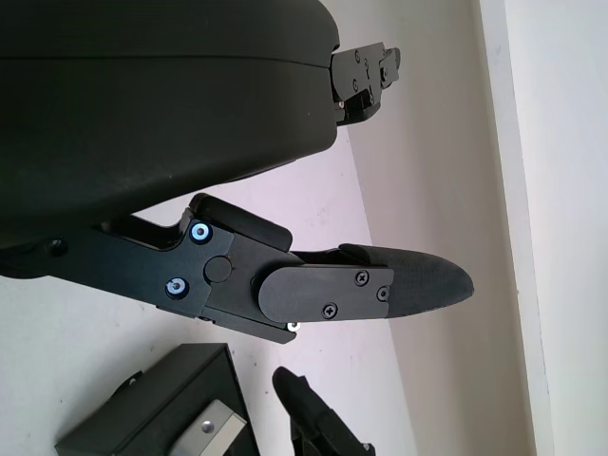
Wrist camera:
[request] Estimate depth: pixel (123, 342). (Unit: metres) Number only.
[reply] 0.184
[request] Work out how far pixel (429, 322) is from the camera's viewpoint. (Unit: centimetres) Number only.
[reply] 55.5
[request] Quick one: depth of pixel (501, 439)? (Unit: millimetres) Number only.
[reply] 550
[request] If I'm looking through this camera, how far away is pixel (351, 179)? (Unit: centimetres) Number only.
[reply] 49.4
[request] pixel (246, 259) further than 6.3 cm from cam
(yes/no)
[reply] Yes.
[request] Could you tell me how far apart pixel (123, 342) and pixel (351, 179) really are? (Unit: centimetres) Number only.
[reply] 36.5
